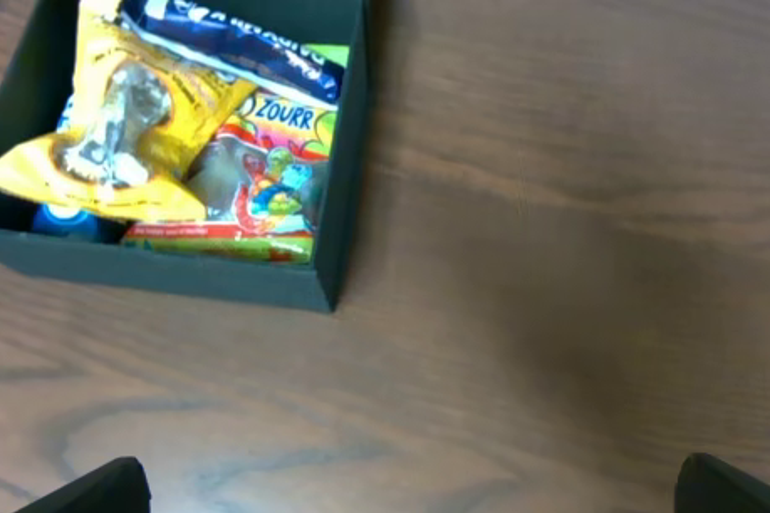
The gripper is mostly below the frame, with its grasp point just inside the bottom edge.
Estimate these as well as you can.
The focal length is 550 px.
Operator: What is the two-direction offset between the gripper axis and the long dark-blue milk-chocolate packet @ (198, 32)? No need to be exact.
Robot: left: 13 cm, up: 8 cm
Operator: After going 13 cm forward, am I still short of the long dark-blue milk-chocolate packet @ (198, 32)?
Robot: yes
